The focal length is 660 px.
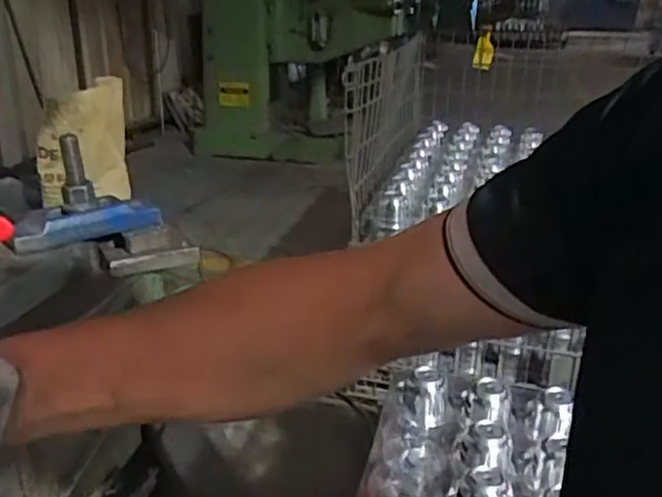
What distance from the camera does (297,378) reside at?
1.245ft

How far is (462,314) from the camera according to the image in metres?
0.356

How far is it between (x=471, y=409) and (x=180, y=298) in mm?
799

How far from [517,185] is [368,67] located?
118.9 cm

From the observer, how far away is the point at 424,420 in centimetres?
107.5

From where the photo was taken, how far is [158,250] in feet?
2.369

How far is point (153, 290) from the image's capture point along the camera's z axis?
0.752m

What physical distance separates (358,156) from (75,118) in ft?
4.392

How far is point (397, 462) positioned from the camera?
100.2 centimetres

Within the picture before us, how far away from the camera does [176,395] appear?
34.5 centimetres

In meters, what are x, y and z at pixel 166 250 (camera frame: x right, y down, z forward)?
(-0.182, 0.002, 0.726)

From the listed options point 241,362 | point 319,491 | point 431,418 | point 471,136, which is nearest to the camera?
point 241,362

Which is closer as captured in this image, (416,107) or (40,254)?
(40,254)

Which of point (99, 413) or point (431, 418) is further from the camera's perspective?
point (431, 418)

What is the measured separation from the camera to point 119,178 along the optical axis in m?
2.570

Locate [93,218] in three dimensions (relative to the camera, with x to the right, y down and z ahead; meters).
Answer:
(-0.253, -0.031, 0.699)

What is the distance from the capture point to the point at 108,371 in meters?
0.316

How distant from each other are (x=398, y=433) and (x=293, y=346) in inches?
29.33

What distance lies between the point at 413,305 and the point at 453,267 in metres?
0.035

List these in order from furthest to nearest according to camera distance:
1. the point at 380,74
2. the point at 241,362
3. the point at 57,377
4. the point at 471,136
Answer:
1. the point at 471,136
2. the point at 380,74
3. the point at 241,362
4. the point at 57,377

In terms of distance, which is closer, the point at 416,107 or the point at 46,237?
the point at 46,237

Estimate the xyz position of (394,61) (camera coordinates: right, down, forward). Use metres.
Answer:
(0.159, -0.470, 1.652)

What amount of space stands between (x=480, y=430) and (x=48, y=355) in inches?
30.83
